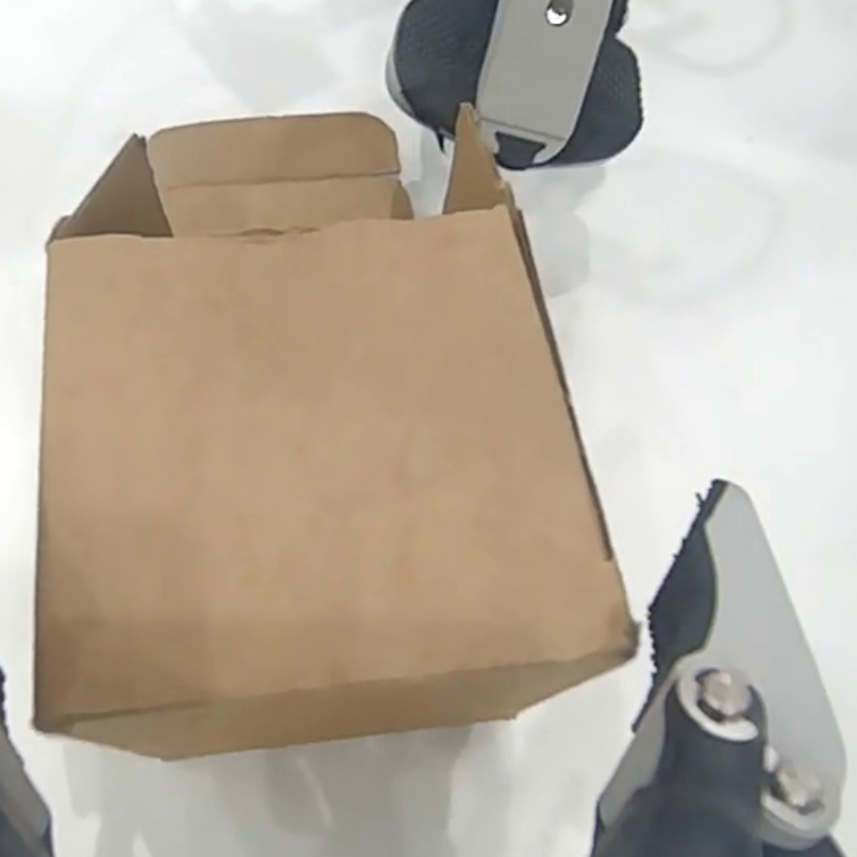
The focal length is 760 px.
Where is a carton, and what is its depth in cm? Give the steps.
Pixel: (318, 499)
Edges: (41, 458), (567, 397)
Apparent size = √((567 − 41)² + (458 − 397)²) = 530 px
Physical size ≈ 8.1 cm
Distance from the camera = focal length × physical size / apparent size = 760 × 8.1 / 530 = 11.6 cm
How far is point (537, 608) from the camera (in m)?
0.104
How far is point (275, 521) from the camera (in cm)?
10.8
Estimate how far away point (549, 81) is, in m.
0.155
